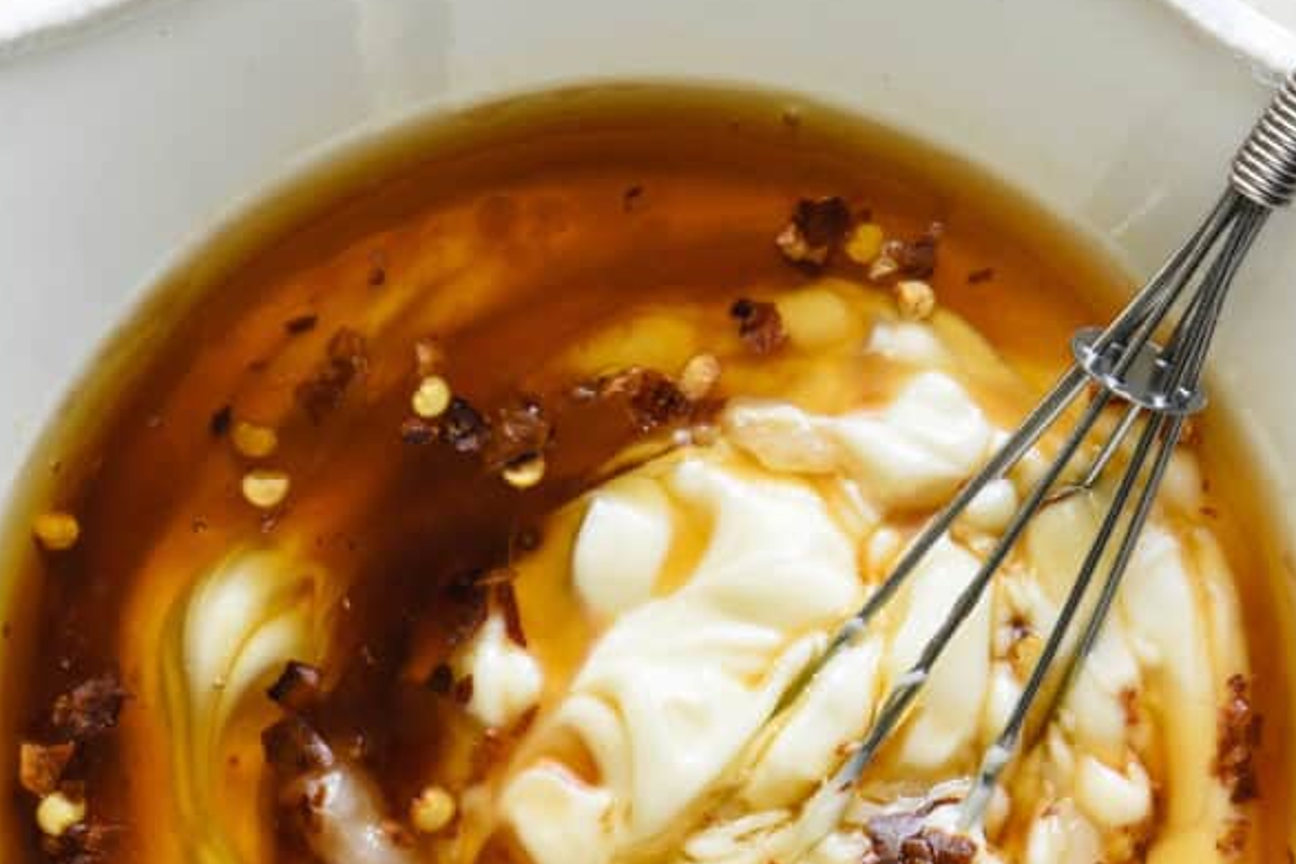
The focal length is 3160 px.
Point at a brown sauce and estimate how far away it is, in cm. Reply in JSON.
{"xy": [452, 535], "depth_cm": 29.8}
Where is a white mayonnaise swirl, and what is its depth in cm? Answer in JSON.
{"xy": [693, 856], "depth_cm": 29.0}
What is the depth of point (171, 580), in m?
0.295
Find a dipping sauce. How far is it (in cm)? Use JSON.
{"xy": [598, 776], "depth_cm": 29.3}
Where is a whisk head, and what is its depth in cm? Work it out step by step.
Location: (1091, 443)
Edge pixels: (845, 796), (1246, 202)
Size in the image = √((1246 − 845)² + (796 − 202)²) = 717 px
Real size ≈ 6.4 cm
Distance from the camera = focal length × real size ÷ size in the image = 3160 × 6.4 ÷ 717 = 28.2 cm
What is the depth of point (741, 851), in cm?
28.8
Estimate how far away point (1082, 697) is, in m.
0.290
